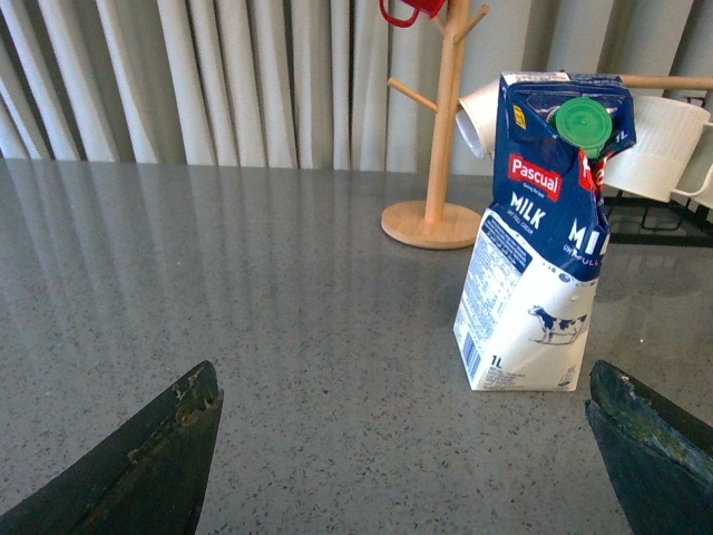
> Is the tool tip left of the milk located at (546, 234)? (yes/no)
Yes
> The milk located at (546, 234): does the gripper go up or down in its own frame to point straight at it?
Down
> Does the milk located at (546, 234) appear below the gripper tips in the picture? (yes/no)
No
